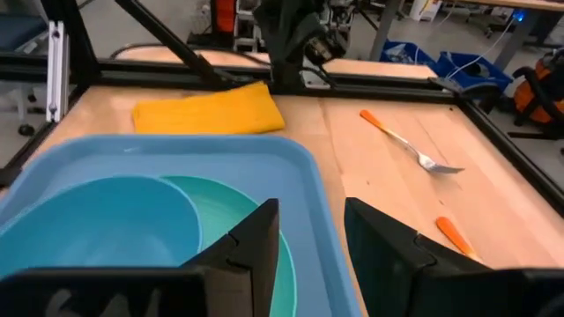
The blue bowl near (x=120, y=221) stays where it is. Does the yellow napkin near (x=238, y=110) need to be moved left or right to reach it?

Left.

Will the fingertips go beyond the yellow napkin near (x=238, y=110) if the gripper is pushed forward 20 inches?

Yes.

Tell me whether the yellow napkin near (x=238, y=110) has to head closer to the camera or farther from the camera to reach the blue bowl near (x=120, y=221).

Closer.

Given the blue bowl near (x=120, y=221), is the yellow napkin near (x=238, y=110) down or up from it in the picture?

Up.

